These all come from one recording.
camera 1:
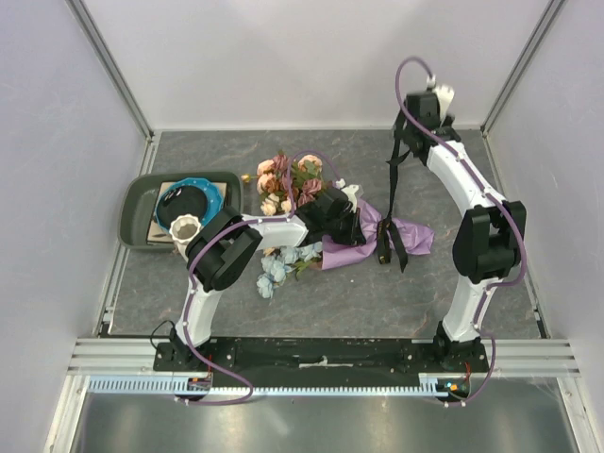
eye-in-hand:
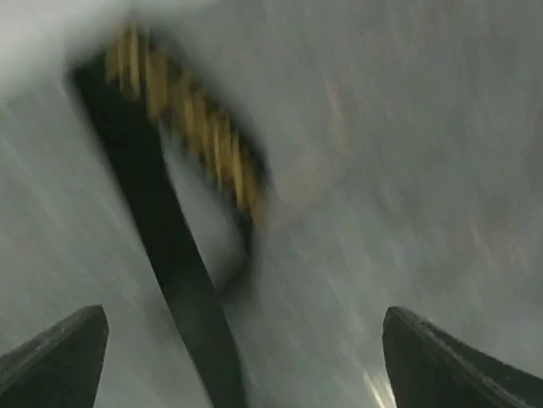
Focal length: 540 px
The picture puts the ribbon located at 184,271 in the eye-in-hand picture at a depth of 13 inches.
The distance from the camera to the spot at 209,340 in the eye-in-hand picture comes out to 13 inches.
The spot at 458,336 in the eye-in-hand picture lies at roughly 13 inches from the camera.
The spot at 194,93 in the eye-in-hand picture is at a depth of 14 inches.
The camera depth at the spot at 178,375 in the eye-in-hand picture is 13 inches.
